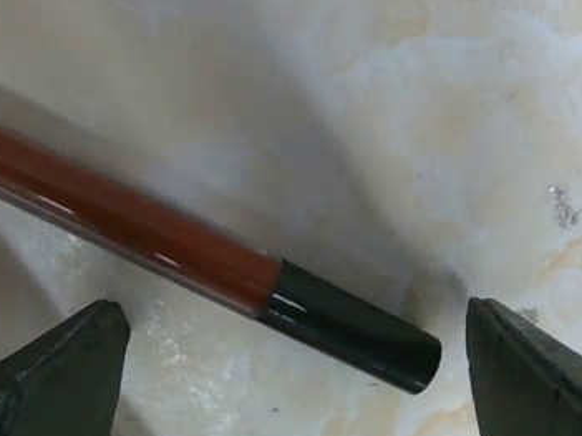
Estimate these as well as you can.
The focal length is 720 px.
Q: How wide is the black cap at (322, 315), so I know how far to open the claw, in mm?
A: About 13 mm.
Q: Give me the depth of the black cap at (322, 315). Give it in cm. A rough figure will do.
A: 14 cm from the camera.
